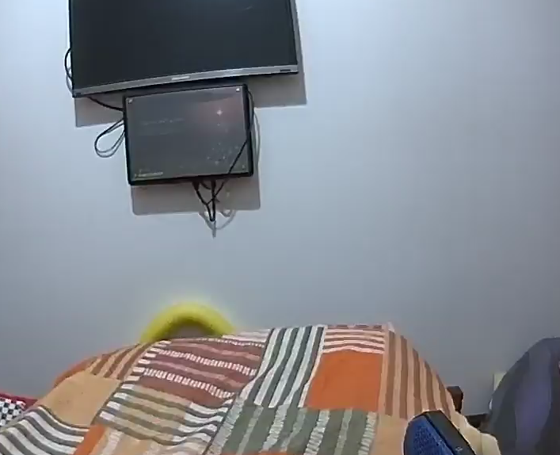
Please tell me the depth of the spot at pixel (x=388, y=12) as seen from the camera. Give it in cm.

150 cm or so.

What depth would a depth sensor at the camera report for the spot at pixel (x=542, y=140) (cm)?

154 cm, roughly.

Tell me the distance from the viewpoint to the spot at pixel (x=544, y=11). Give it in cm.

150 cm.

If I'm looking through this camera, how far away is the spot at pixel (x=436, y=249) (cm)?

I'd estimate 157 cm.

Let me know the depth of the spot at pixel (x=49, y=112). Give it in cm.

Estimated at 151 cm.

